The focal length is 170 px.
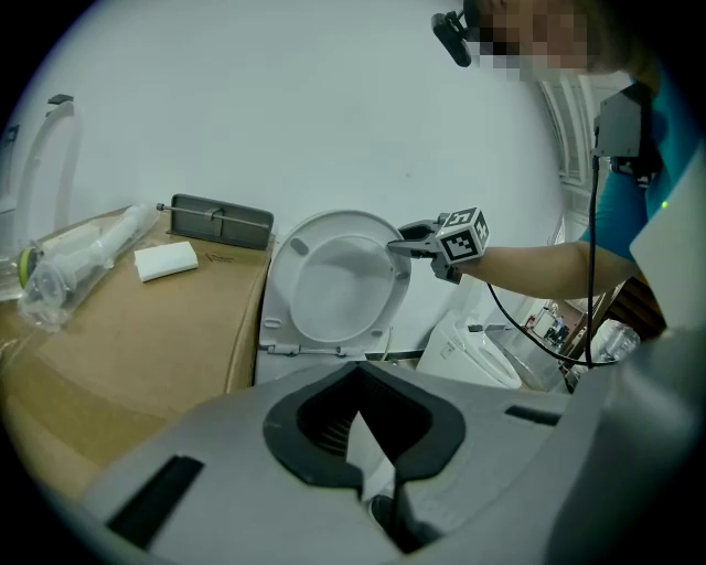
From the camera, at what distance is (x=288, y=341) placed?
1.465 ft

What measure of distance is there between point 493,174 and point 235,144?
1.258 meters

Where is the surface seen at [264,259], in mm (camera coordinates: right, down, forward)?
(-221, -51, 374)

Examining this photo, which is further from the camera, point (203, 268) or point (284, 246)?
point (284, 246)

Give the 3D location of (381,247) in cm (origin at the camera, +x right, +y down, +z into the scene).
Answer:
(6.5, -8.3, 40.8)

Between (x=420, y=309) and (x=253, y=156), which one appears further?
(x=420, y=309)

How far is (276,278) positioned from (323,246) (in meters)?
0.133

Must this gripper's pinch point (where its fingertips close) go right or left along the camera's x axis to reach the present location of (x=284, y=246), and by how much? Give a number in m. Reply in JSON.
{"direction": "left", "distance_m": 0.163}

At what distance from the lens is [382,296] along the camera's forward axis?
480 mm

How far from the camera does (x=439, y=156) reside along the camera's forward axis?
0.585m

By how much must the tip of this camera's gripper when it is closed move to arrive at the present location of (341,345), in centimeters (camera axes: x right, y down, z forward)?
(-5.2, 15.7, 40.6)

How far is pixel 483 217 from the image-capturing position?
0.241 meters

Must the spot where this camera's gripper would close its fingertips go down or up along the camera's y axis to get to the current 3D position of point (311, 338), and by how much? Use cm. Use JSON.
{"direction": "down", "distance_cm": 11.3}

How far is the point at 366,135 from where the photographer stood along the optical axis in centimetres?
47.7

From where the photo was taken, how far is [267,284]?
14.11 inches

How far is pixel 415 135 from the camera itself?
517 millimetres

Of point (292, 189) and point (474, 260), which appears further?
point (292, 189)

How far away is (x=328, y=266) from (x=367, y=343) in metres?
0.309

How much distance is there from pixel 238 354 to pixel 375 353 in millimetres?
1020

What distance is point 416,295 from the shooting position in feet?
3.032

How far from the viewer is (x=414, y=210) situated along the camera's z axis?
671 millimetres

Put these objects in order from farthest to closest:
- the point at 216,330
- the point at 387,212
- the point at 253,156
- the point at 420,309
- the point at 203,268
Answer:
the point at 420,309
the point at 387,212
the point at 253,156
the point at 203,268
the point at 216,330

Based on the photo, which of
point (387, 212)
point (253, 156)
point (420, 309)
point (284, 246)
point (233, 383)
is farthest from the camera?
point (420, 309)

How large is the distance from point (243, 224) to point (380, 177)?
1.626 feet

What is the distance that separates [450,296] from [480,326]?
0.333 m

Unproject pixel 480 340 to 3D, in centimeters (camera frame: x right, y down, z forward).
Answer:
(84.0, 40.0, 92.8)

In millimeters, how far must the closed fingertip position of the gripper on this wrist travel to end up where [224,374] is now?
134
